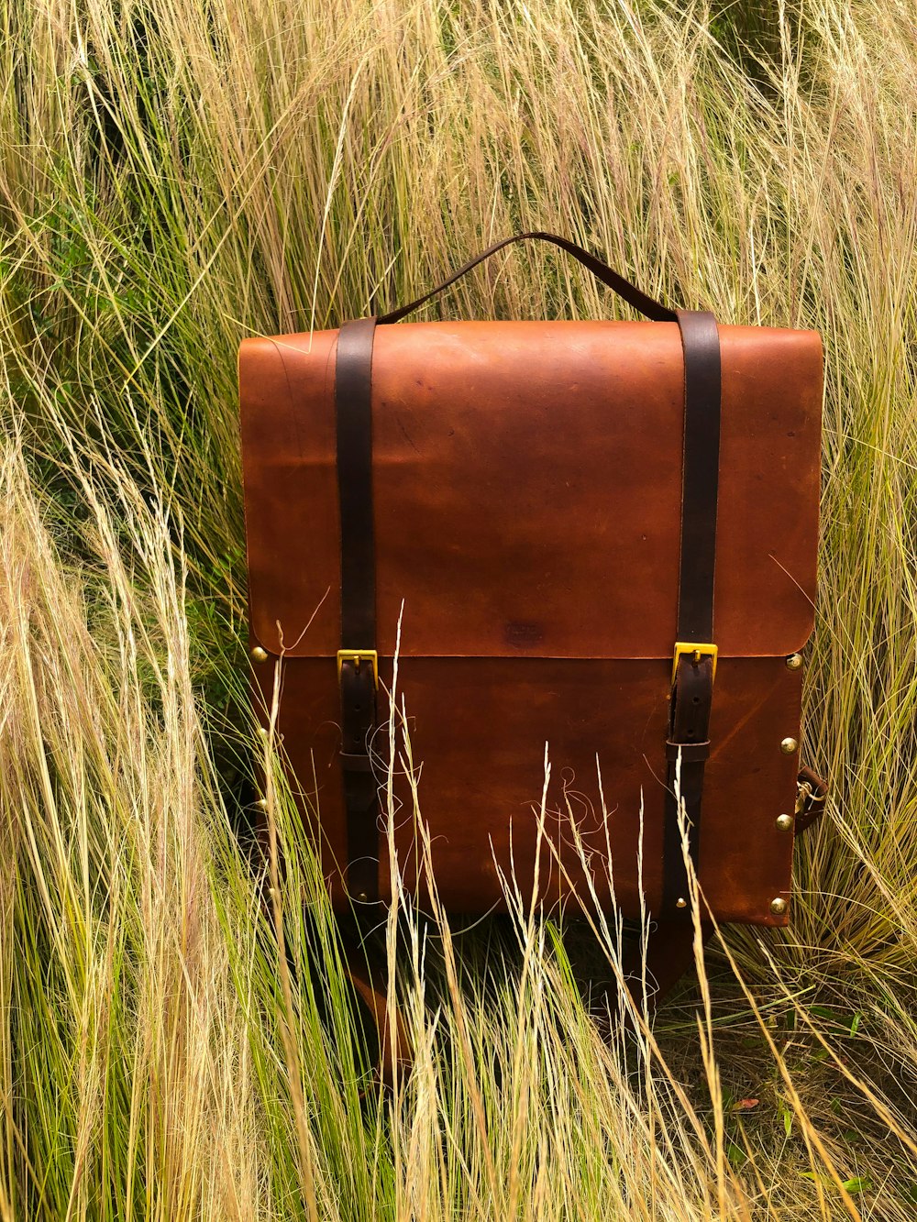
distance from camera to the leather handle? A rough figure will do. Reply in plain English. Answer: Roughly 868 mm from the viewpoint.
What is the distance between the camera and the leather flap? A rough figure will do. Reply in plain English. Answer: Depth: 824 mm.
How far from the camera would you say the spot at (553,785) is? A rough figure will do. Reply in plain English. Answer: I'd say 850 mm.
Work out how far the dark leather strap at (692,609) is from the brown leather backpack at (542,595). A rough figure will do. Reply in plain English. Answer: Somewhere around 88 mm.
